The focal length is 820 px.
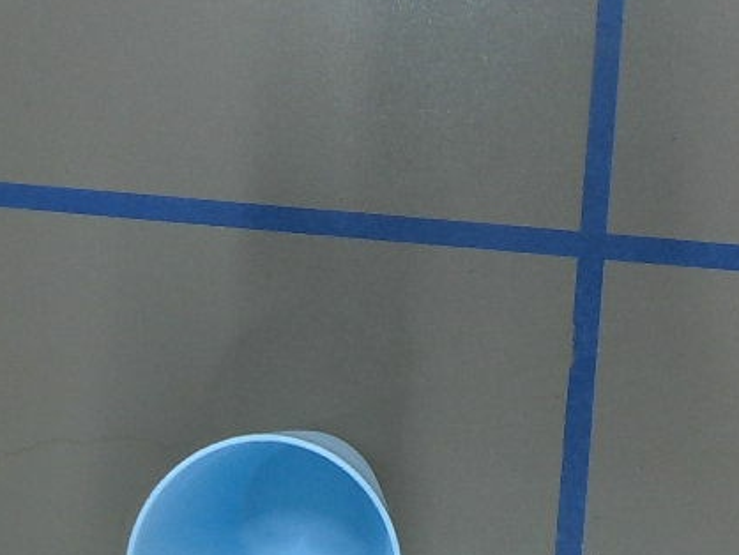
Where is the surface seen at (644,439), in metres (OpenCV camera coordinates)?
(0.103, 0.061, 0.305)

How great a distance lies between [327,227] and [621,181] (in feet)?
0.38

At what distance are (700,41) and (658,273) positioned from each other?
0.301 ft

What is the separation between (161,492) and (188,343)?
3.69 inches

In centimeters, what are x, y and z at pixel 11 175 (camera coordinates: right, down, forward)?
(-14.2, -4.1, 32.7)

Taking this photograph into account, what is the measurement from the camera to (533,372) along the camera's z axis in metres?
0.31

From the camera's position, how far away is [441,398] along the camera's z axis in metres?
0.31

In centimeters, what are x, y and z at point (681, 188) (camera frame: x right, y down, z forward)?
(12.0, -3.4, 30.9)

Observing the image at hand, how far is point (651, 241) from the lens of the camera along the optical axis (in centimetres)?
30.8

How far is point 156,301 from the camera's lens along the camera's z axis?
320 millimetres

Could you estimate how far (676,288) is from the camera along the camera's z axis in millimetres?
307

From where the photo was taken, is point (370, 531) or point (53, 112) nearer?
point (370, 531)

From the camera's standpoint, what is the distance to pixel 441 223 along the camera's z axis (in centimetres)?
31.4

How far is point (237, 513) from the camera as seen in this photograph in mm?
305

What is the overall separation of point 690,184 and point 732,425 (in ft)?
0.30

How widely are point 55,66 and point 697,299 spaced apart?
0.878 feet

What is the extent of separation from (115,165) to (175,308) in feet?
0.20

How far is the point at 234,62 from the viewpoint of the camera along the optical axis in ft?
1.06

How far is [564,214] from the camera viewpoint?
1.021ft
